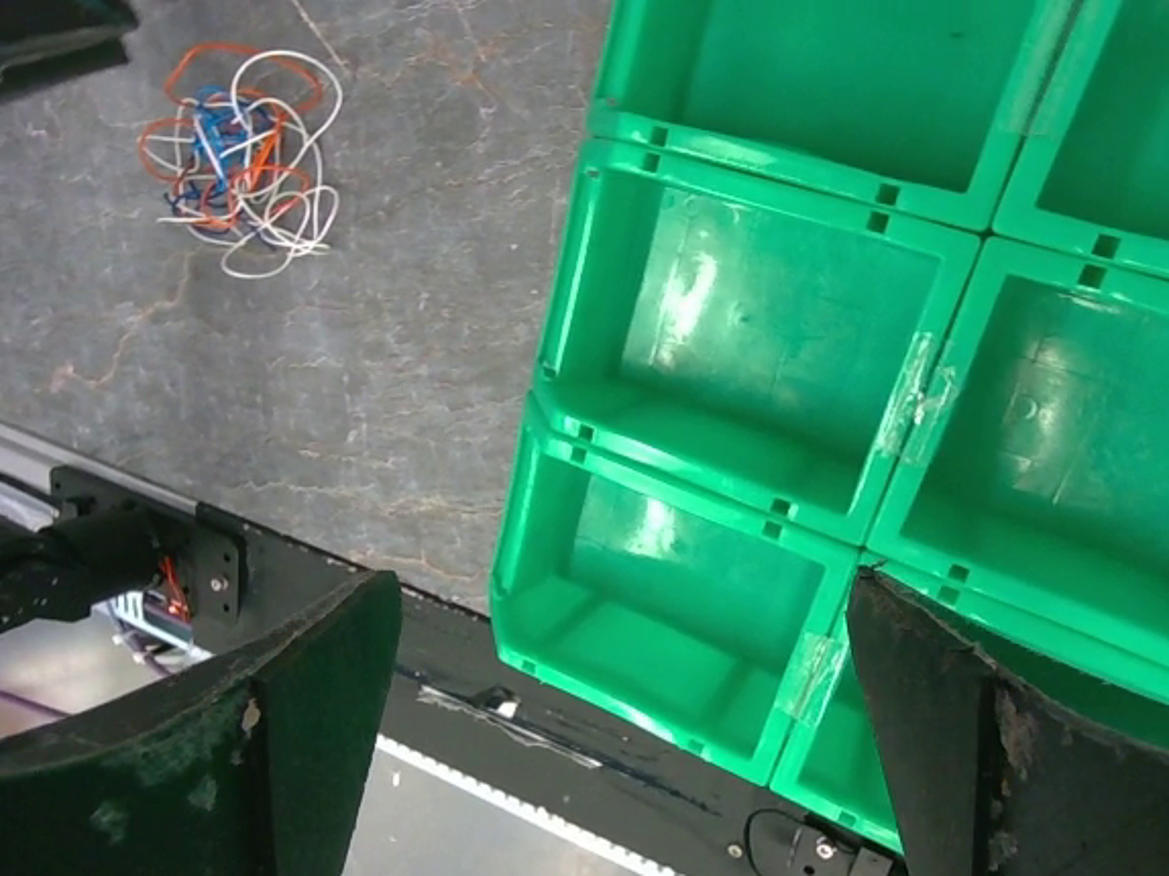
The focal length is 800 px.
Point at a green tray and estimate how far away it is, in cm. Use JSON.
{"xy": [746, 326], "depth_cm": 38.1}
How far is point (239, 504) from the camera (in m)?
0.55
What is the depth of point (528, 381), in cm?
43.8
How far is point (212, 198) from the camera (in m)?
0.49
